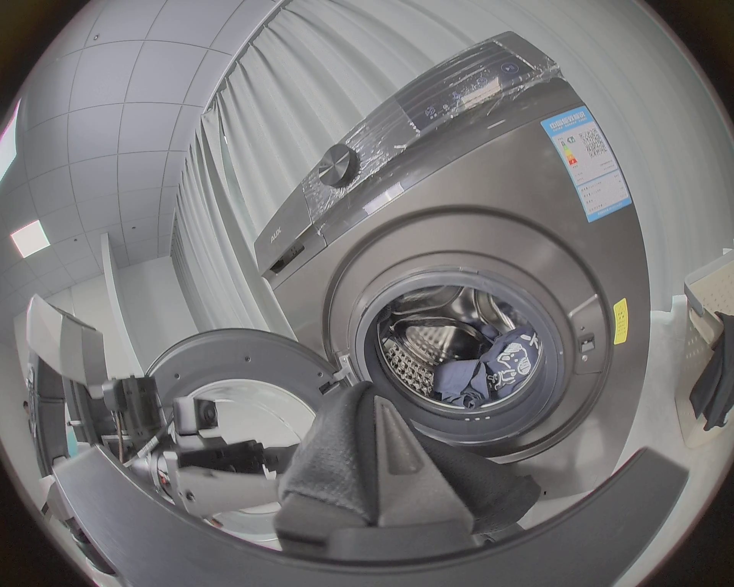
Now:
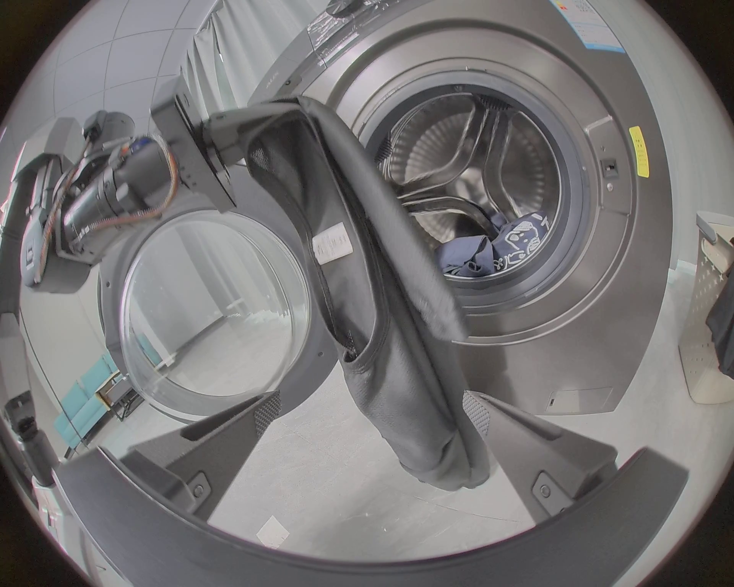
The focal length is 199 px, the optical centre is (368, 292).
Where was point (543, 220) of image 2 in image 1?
[531, 340]
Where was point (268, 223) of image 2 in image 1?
[290, 388]
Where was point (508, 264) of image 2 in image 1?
[501, 380]
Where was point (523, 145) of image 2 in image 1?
hidden
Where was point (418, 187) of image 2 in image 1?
[417, 306]
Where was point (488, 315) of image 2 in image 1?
[480, 446]
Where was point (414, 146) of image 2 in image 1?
hidden
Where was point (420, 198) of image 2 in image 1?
[418, 316]
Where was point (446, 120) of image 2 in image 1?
hidden
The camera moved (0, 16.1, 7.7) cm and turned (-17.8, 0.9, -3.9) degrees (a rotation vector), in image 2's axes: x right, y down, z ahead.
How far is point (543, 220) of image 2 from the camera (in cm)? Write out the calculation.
In image 1: (531, 340)
Lens distortion: too large to triangulate
Estimated depth ~ 31.0 cm
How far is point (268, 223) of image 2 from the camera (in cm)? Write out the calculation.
In image 1: (290, 388)
Lens distortion: too large to triangulate
Estimated depth ~ 27.2 cm
